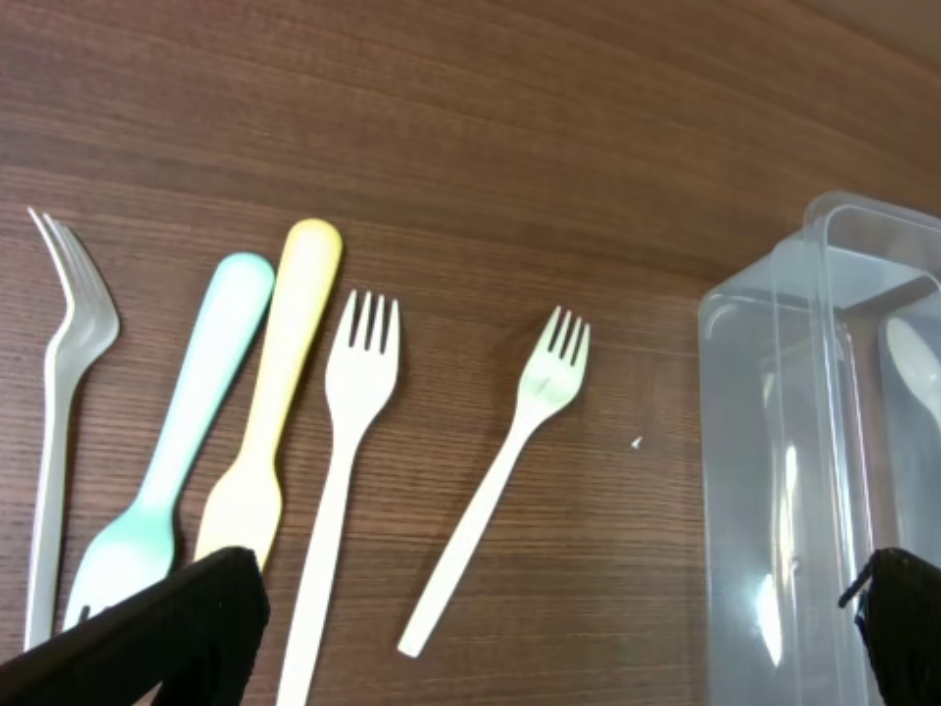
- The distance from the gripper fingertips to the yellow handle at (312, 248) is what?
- approx. 213 millimeters
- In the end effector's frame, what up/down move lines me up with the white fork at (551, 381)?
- 65 millimeters down
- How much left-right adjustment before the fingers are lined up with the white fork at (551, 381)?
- 7 millimeters to the left
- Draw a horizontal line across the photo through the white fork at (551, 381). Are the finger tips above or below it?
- below
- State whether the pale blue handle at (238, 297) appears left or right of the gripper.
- left
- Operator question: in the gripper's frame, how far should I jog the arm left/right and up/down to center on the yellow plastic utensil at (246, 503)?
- 118 millimeters to the left, 79 millimeters down
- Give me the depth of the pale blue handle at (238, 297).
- approx. 249 millimeters
